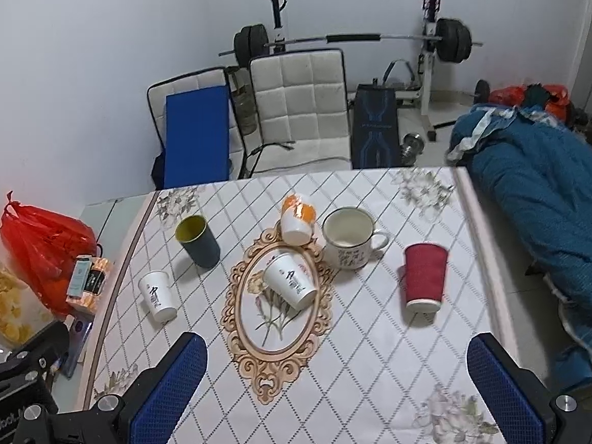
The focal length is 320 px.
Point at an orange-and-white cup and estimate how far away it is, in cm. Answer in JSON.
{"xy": [297, 210], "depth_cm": 61.9}
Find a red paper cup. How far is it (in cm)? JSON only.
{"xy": [425, 260], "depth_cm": 52.4}
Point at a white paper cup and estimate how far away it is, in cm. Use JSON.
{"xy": [155, 286], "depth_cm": 54.2}
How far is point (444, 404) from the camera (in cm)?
44.5
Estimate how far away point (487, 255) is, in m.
0.605
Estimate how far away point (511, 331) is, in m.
0.506
